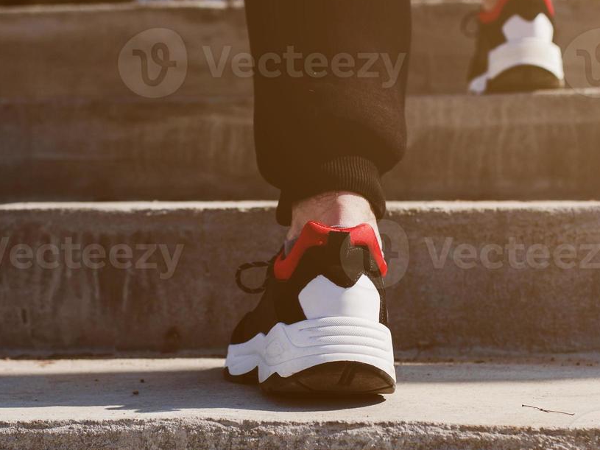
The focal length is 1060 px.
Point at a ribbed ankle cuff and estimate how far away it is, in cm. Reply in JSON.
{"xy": [335, 182], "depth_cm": 79.7}
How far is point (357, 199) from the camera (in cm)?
80.5
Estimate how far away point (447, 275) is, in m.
0.990
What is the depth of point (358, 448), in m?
0.674
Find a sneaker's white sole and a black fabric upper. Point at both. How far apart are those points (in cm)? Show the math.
Sneaker's white sole: pixel (313, 348), depth ≈ 75.2 cm
Black fabric upper: pixel (309, 269), depth ≈ 78.7 cm
Difference in the image plane ≈ 5.6 cm
Depth difference = 78.7 − 75.2 = 3.5 cm
Distance = √(difference in the image plane² + depth difference²) = √(5.6² + 3.5²) = 6.6 cm
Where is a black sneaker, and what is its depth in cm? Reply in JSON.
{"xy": [318, 319], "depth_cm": 77.1}
